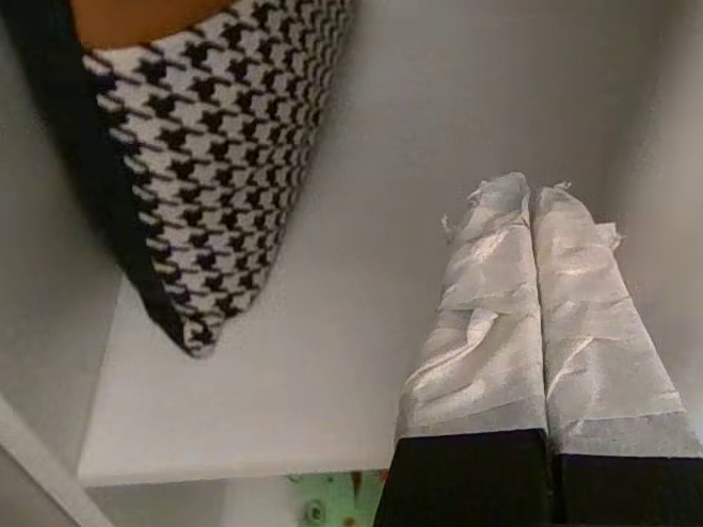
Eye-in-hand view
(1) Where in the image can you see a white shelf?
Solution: x=233, y=401
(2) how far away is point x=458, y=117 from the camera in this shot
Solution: ~59.8 cm
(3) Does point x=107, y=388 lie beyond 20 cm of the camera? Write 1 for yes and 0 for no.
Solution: 1
